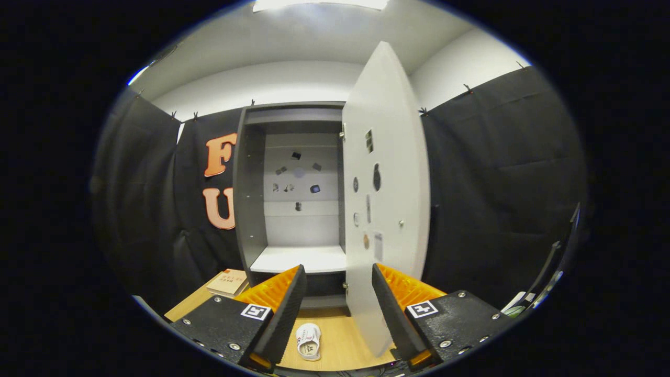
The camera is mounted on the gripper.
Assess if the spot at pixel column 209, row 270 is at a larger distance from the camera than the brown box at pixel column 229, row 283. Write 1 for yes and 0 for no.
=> 1
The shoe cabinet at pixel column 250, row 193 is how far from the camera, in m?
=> That's 0.560 m.
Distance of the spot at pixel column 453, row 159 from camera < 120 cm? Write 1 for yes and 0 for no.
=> 1
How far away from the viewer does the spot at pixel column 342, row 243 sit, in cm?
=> Depth: 71.1 cm.
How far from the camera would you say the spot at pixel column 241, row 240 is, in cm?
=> Close to 44.6 cm.
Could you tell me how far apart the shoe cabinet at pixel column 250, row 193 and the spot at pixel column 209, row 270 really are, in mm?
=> Estimated: 911 mm.
